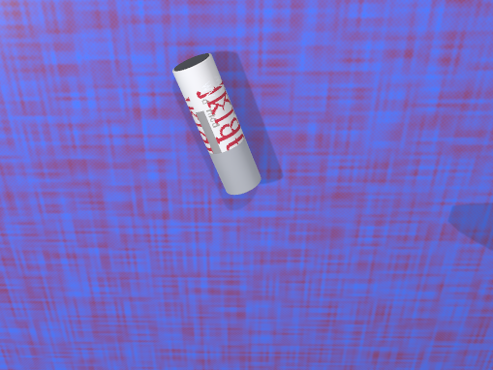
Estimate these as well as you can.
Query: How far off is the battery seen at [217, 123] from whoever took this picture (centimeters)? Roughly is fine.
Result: About 16 centimeters.
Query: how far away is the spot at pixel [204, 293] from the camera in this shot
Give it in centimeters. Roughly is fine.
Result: About 22 centimeters.
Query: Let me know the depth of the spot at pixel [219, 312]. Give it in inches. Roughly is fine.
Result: About 9 inches.
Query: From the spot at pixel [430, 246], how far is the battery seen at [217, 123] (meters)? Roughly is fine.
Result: About 0.11 meters.
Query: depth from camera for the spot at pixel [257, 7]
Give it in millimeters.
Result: About 160 millimeters.
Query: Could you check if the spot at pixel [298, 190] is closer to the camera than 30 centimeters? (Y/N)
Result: Y.
